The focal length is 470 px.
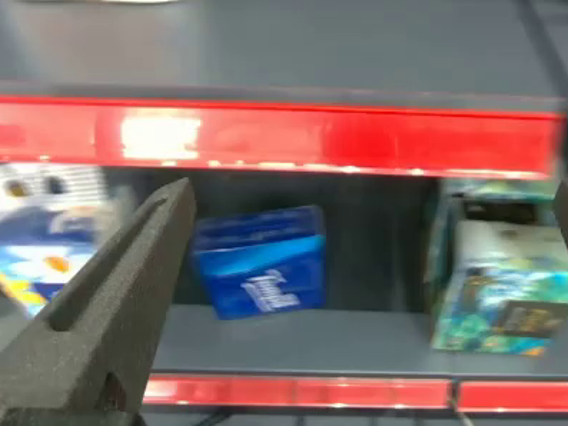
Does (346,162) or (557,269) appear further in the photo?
(557,269)

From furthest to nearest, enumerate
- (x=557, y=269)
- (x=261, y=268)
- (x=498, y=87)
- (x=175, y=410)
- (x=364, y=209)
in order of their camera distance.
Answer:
(x=175, y=410) → (x=364, y=209) → (x=261, y=268) → (x=557, y=269) → (x=498, y=87)

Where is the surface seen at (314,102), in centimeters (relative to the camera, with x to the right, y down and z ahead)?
(1.8, -6.5, 27.5)

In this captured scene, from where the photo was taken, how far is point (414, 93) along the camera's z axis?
267mm

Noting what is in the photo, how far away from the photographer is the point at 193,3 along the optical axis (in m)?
0.345

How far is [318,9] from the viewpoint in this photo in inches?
13.10

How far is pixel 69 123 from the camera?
29.4cm

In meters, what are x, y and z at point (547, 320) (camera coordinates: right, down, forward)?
(0.276, 0.114, 0.466)

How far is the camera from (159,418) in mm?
961

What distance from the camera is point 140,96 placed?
28.6cm

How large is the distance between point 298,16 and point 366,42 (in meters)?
0.055

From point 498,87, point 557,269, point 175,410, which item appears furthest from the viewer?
point 175,410

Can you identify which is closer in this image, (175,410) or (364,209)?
(364,209)

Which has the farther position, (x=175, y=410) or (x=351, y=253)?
(x=175, y=410)

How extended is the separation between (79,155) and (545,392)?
550 millimetres

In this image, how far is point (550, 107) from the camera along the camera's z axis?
0.255 metres

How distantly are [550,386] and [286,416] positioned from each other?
21.20 inches

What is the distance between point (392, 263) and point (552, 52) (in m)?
0.398

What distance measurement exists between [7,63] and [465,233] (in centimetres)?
37.9

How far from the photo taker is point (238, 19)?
329 millimetres

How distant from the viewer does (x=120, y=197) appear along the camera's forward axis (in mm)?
517

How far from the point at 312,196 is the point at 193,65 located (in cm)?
43.0

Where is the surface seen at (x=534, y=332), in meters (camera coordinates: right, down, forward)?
(0.274, 0.131, 0.488)
